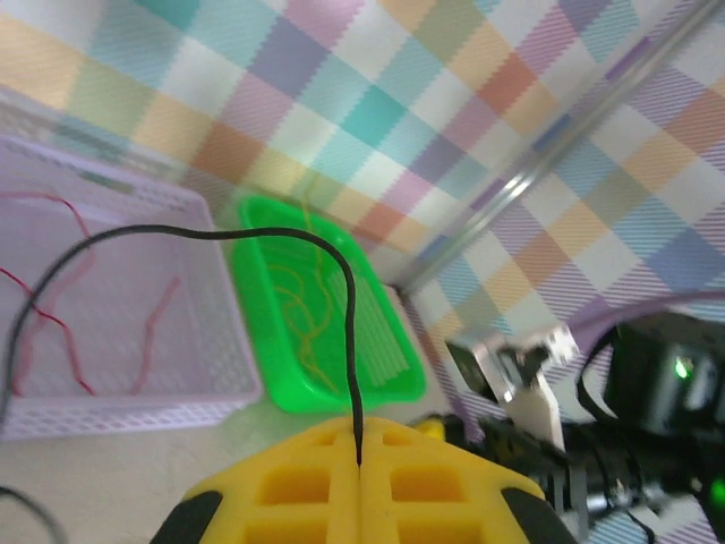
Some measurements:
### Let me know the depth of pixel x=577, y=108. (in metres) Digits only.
0.872

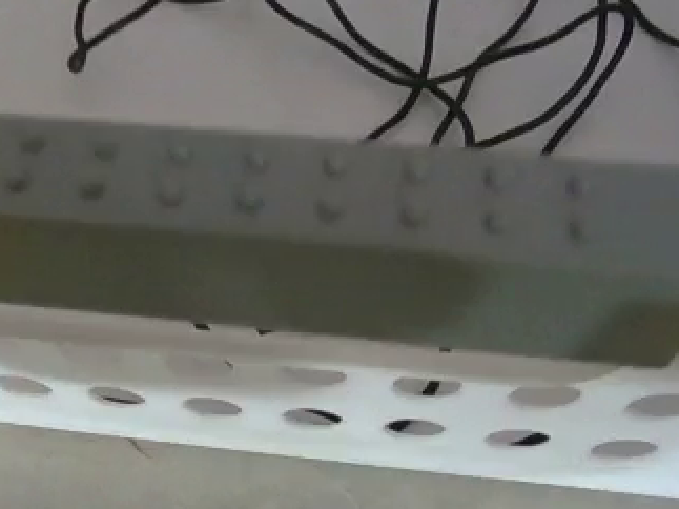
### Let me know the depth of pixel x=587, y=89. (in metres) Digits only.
0.188

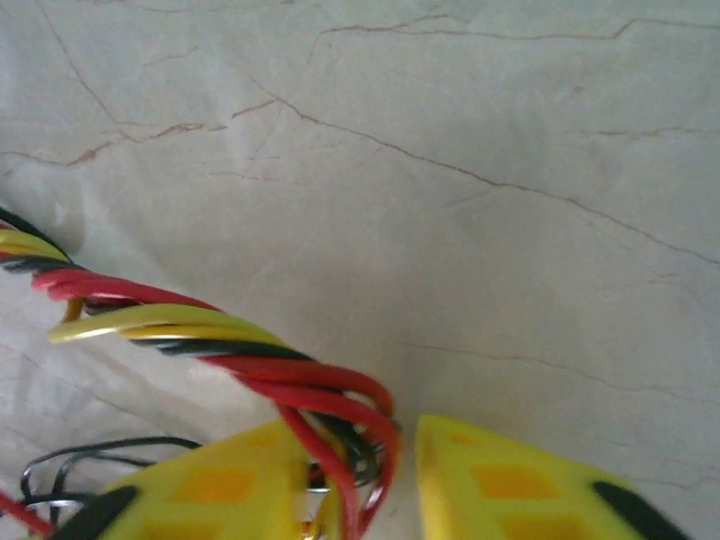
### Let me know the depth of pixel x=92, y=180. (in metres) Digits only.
0.098

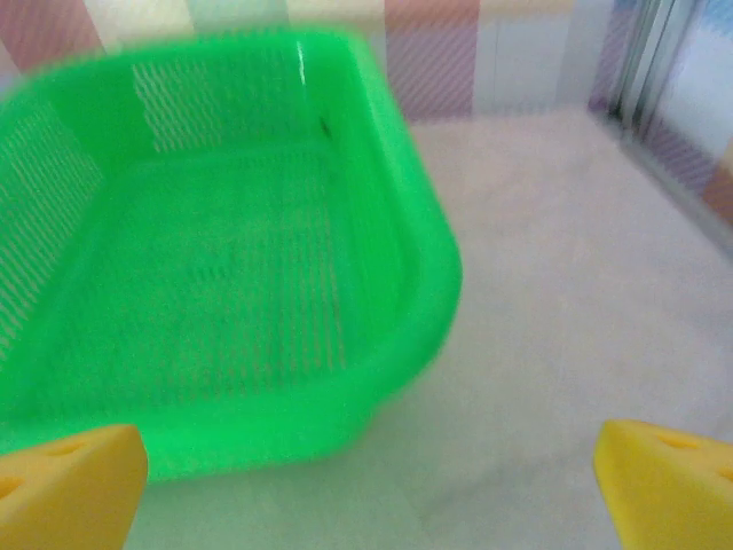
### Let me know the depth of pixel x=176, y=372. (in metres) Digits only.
0.247

